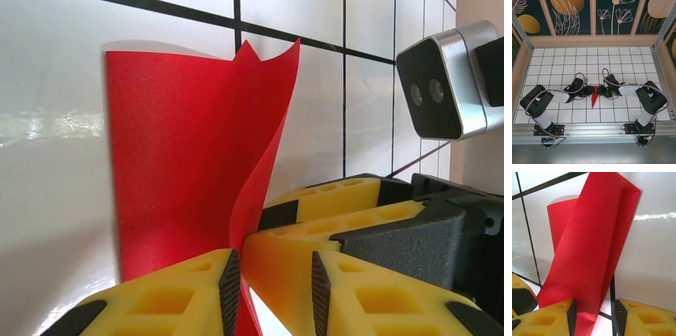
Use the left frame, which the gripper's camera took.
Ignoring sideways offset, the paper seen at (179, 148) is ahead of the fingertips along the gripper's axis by 4 cm.
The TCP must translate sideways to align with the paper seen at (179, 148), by 3 cm to the left.
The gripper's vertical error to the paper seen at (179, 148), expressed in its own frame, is 2 cm up.
